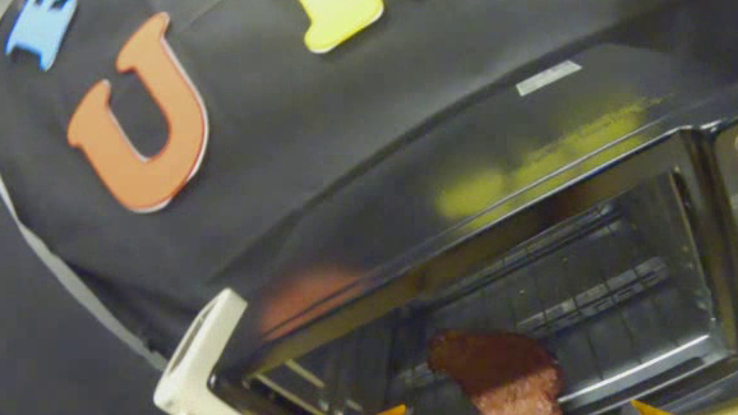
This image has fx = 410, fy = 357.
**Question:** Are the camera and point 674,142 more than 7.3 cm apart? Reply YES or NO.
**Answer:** YES.

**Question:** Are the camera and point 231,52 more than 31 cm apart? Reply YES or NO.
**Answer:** YES.

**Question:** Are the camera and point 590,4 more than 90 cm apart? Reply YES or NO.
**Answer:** NO.

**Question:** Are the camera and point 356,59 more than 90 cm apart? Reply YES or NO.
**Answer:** NO.

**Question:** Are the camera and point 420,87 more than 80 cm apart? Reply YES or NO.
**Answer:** NO.

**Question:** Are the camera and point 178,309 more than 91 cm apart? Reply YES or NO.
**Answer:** NO.

